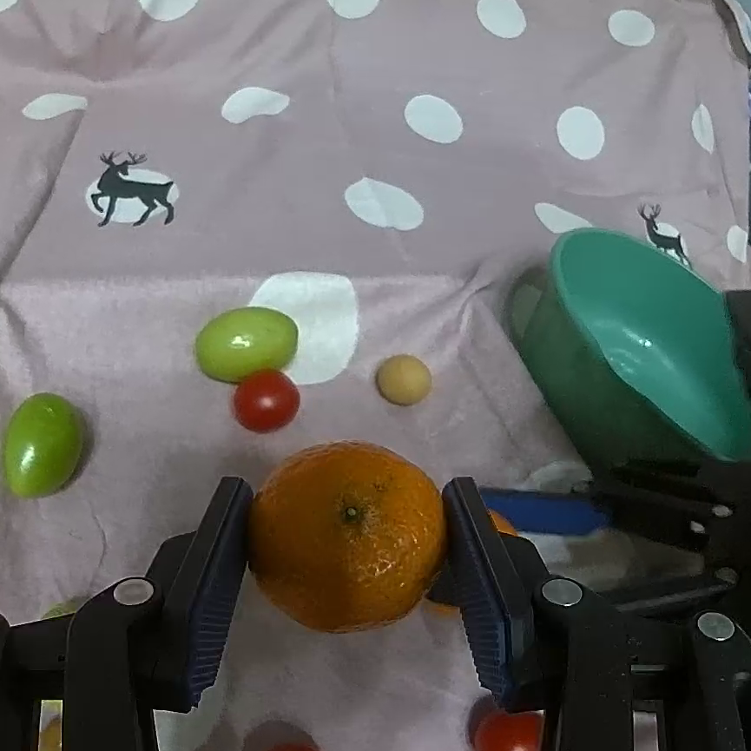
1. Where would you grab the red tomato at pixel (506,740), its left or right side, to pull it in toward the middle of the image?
left
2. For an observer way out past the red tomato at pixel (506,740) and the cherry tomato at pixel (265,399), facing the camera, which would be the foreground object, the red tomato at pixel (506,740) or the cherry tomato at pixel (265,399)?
the cherry tomato
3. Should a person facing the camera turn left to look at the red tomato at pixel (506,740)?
yes
